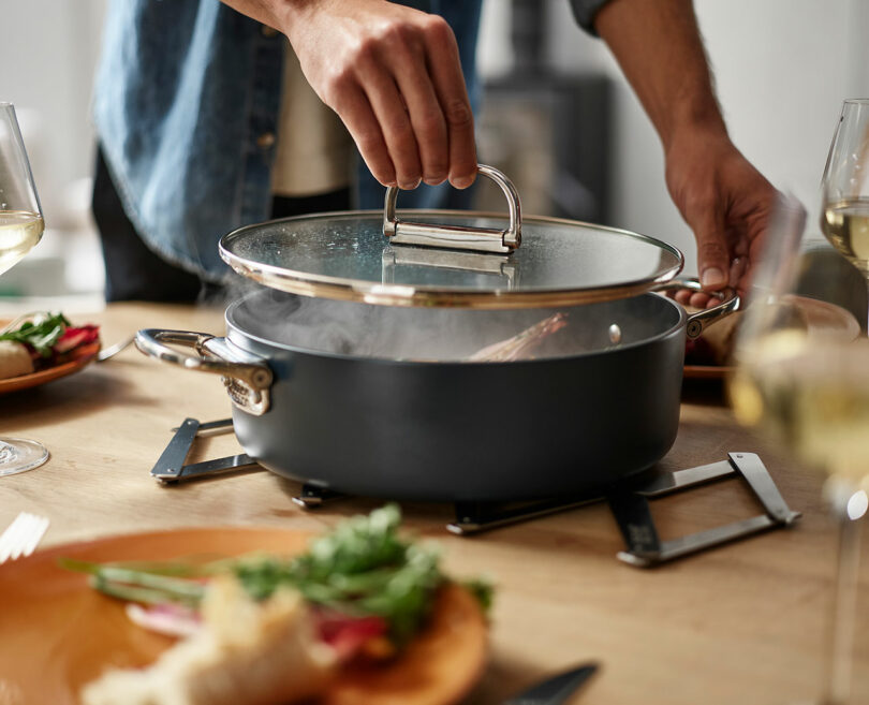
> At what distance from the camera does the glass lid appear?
907 millimeters.
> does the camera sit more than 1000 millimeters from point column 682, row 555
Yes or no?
No.
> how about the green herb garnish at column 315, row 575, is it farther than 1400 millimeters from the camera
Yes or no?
No.
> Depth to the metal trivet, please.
812 millimeters.
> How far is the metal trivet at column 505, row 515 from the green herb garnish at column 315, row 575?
192 millimeters.
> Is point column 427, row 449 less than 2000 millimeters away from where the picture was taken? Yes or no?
Yes.
